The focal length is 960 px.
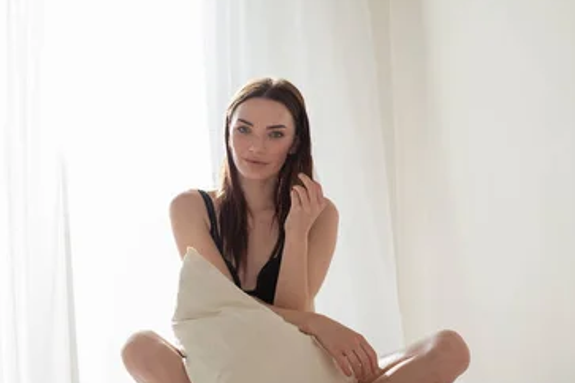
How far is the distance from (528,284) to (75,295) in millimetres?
1419

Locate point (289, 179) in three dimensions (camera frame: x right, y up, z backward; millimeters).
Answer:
(4, 29, -2335)

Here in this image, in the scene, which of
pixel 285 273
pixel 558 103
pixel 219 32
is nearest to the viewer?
pixel 285 273

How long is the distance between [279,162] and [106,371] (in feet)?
3.82

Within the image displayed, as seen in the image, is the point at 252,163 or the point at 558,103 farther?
the point at 558,103

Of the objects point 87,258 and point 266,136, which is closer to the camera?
point 266,136

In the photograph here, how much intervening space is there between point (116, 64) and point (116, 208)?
0.48 m

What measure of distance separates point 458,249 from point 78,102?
136 cm

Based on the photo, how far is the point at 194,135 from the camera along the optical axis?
10.8ft

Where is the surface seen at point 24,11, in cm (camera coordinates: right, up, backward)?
(-82, 56, -297)

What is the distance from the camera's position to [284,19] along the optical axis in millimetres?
3355

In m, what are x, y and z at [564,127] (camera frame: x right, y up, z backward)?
(0.79, 0.18, -2.75)

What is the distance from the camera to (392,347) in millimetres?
3279

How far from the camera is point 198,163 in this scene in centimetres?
326

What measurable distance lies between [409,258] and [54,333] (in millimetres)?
1355

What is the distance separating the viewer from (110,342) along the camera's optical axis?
3095 millimetres

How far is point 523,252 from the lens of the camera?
2937 mm

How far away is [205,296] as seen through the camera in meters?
1.81

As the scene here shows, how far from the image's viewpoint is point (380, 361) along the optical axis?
208 cm

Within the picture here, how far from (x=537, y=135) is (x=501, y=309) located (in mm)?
571

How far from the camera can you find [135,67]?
3.21m

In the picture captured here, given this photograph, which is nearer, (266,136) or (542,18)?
(266,136)

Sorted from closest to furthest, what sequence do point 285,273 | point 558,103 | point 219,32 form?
point 285,273, point 558,103, point 219,32
